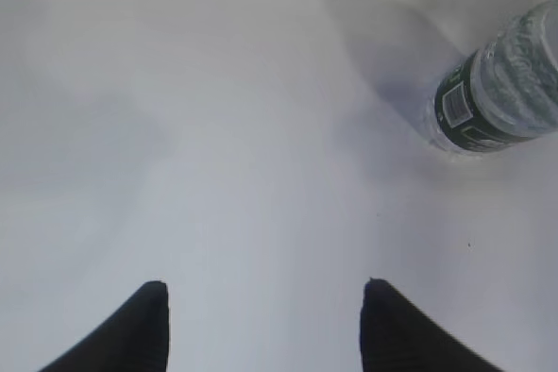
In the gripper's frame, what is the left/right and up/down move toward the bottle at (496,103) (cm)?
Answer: 11.6 cm right and 3.1 cm up
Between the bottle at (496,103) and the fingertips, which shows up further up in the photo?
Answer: the bottle at (496,103)
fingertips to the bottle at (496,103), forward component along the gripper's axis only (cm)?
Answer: ~13.2 cm
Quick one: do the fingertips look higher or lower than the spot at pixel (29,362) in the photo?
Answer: higher
